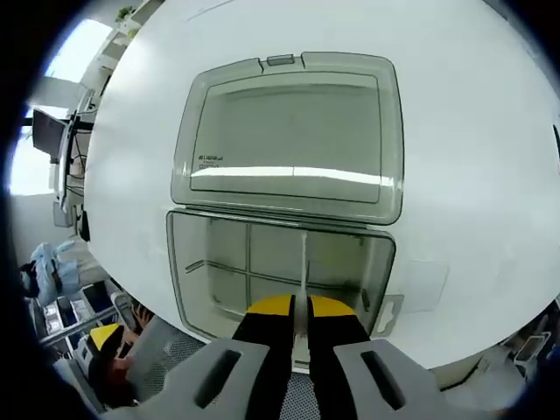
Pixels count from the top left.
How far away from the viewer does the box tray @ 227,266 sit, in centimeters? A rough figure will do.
17 centimeters.
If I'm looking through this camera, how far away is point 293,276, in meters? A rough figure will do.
0.15 meters.
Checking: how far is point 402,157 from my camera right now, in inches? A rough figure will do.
4 inches.
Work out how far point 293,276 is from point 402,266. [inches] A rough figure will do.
4 inches.
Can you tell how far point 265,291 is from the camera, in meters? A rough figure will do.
0.16 meters.
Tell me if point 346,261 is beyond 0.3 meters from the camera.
No.
